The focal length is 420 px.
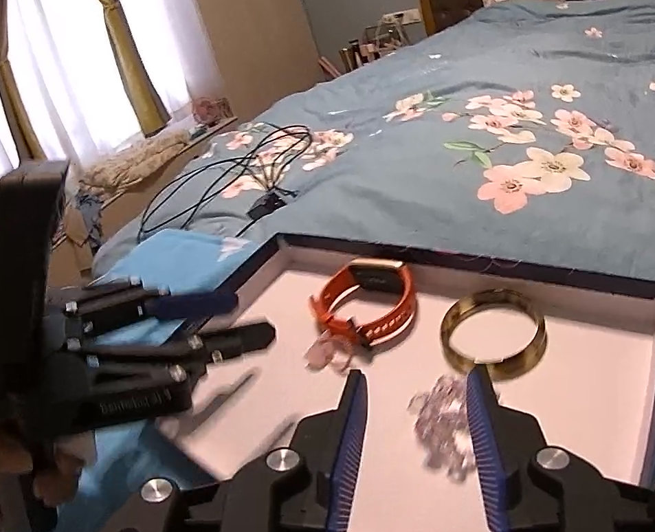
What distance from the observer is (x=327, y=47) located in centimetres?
274.3

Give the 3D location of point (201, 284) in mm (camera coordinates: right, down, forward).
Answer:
(-121, 17, 392)

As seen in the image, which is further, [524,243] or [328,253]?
[524,243]

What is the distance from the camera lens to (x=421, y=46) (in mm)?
1479

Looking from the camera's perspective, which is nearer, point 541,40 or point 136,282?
point 136,282

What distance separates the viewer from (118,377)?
0.158 m

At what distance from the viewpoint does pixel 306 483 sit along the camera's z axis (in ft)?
0.257

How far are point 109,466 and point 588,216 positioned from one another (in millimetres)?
494

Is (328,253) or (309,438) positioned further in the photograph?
(328,253)

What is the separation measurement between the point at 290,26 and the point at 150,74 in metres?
0.992

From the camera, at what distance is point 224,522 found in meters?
0.065

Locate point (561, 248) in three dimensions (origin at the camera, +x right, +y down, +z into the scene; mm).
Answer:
(230, -19, 372)

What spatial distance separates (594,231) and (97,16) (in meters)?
2.799

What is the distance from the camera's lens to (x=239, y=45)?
237.1 centimetres

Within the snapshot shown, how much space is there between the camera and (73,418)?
0.143m

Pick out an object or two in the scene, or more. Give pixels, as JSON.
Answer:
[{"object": "tortoiseshell bangle", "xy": [494, 342]}, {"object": "clear bead bracelet", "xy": [444, 428]}]

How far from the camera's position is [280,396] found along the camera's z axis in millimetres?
256

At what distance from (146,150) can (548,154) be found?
7.125ft
